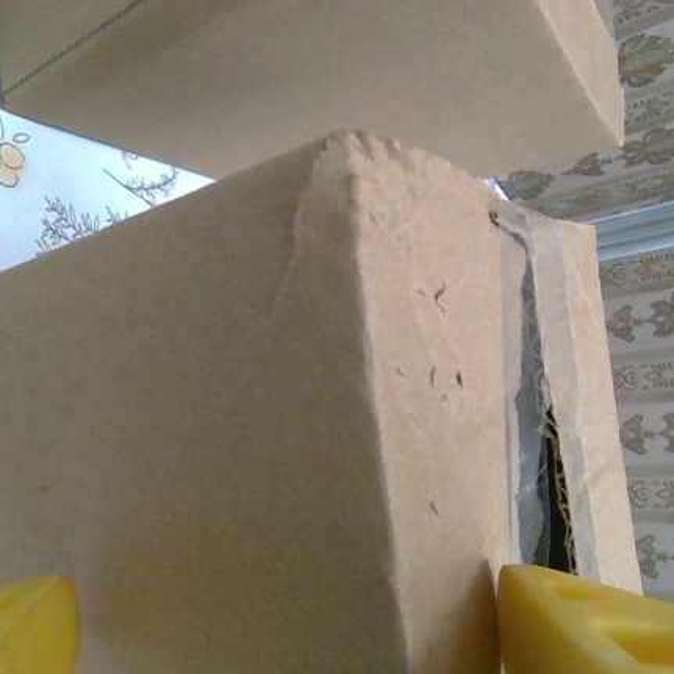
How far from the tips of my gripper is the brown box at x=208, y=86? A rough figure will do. ~18 cm.
